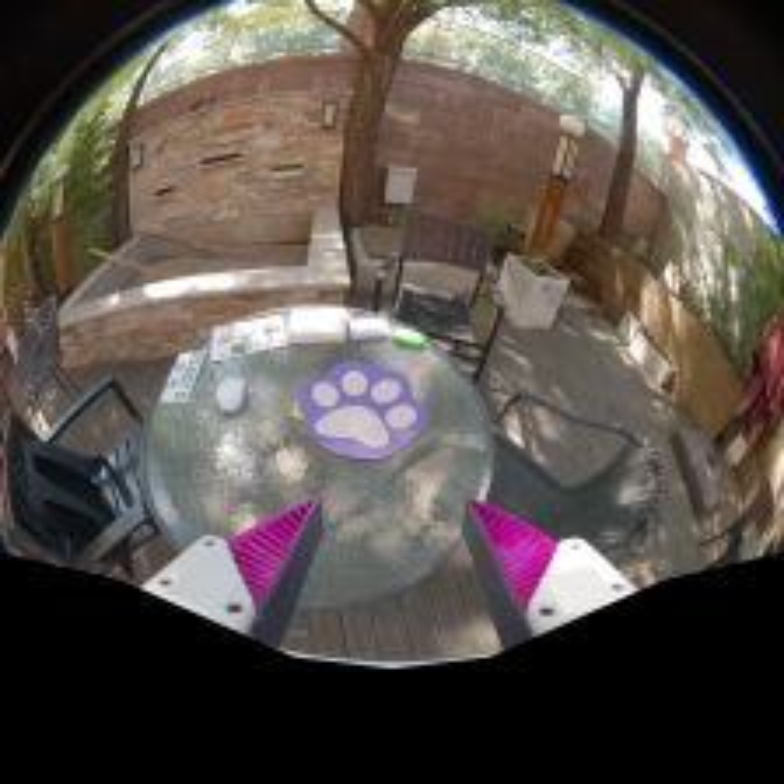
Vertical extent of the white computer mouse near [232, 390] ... 0.04 meters
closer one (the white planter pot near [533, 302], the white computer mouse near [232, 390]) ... the white computer mouse
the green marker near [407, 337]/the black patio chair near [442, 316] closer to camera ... the green marker
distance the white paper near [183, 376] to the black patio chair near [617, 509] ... 1.18 meters
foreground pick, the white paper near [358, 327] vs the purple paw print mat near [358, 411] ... the purple paw print mat
